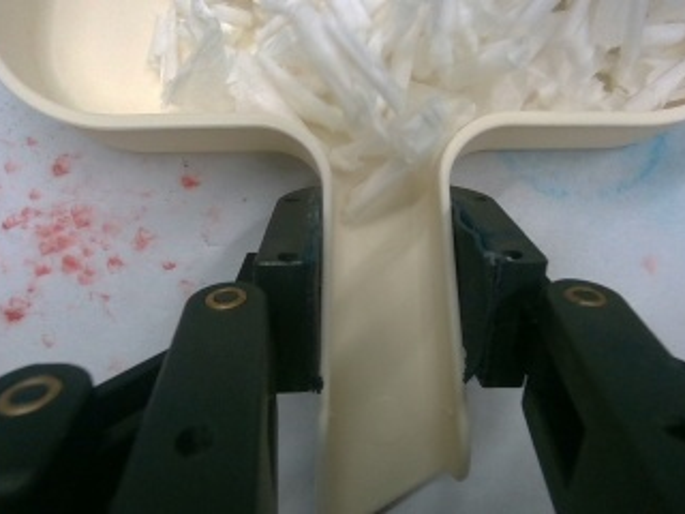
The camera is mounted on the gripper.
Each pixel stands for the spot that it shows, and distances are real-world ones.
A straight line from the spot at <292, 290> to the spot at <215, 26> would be 6.5cm long.
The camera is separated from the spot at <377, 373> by 9.5cm.
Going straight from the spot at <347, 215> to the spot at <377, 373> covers 3.4cm.
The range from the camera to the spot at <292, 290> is 7.4cm.
